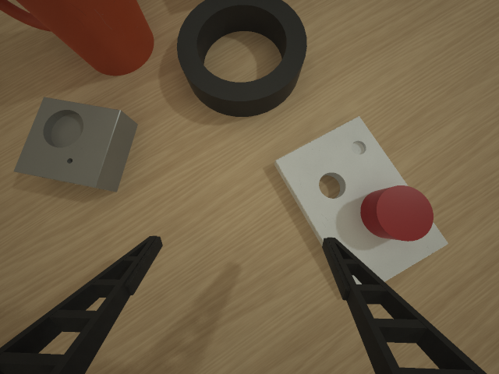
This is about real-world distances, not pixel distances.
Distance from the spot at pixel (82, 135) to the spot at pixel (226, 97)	11.7 cm
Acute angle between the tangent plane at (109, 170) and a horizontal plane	90°
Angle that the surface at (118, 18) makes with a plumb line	3°
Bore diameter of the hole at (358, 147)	1.2 cm
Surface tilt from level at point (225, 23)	90°
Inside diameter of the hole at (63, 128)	3.2 cm
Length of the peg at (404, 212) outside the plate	2.0 cm
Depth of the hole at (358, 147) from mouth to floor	0.3 cm
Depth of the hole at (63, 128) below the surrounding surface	0.6 cm
